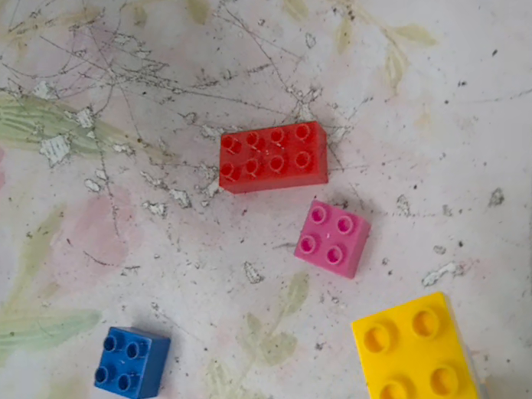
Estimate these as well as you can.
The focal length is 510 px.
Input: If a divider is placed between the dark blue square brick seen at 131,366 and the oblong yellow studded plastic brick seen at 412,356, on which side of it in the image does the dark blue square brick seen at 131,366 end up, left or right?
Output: left
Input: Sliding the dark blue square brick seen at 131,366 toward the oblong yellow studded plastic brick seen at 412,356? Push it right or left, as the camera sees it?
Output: right
